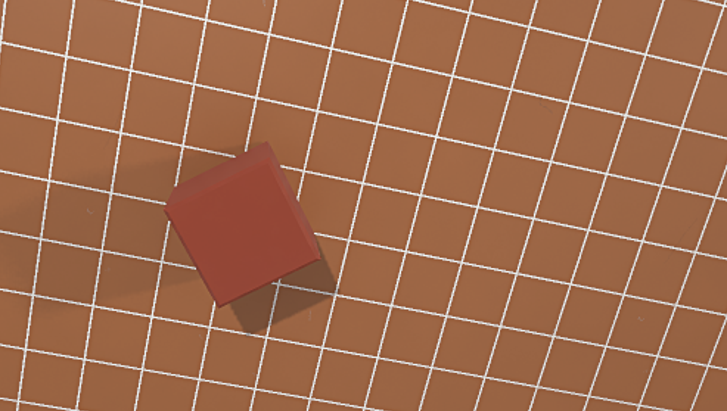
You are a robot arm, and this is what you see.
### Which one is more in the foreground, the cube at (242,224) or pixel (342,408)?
The cube at (242,224).

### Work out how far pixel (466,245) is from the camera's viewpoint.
Roughly 9.7 inches.

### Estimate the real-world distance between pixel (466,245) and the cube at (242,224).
Roughly 3.1 inches.

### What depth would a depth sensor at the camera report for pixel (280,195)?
Roughly 8.0 inches.

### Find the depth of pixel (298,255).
Roughly 8.2 inches.

